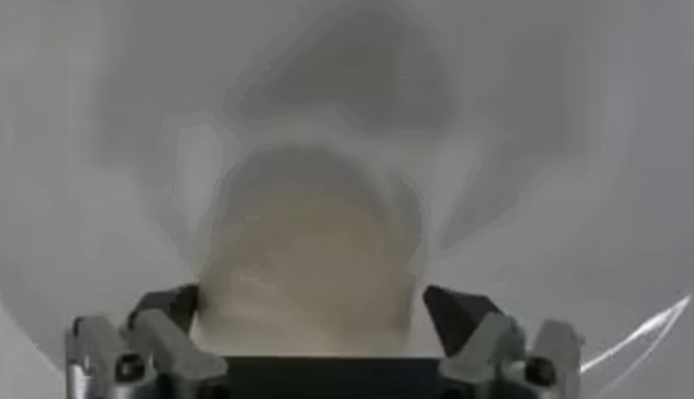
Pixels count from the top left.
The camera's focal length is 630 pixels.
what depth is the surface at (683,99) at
26.4 cm.
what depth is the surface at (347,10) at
23.6 cm.
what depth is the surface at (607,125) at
26.2 cm.
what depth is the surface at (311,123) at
24.2 cm.
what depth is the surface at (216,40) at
22.9 cm.
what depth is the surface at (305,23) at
23.4 cm.
